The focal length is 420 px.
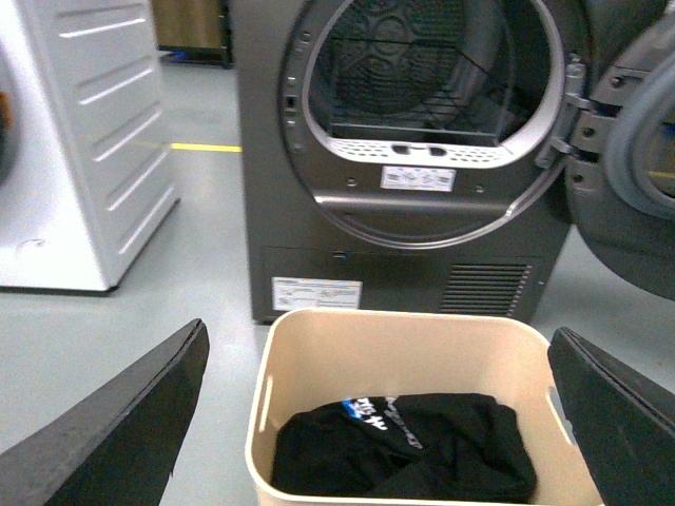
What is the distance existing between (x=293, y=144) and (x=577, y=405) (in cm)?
64.8

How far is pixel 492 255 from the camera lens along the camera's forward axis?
2.607ft

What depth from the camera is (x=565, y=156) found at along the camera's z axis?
2.283ft

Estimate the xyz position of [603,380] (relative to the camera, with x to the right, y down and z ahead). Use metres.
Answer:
(0.052, 0.023, 0.081)

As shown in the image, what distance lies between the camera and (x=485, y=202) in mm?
750

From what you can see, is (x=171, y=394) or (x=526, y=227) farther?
(x=526, y=227)

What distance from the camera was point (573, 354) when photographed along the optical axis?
0.090 m

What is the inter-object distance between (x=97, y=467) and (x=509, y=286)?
2.806 feet

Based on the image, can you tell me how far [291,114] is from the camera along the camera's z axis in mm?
655

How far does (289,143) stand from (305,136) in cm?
2.9

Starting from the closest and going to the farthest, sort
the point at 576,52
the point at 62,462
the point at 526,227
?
the point at 62,462 → the point at 576,52 → the point at 526,227

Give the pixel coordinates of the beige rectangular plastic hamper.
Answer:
(421, 354)

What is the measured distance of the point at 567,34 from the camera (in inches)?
24.01

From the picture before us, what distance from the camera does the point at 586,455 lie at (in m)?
0.086

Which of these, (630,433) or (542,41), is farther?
(542,41)

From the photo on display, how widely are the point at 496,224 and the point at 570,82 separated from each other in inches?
9.88

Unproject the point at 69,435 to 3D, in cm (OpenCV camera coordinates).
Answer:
(-4.0, 2.7, 6.3)

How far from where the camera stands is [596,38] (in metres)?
0.596
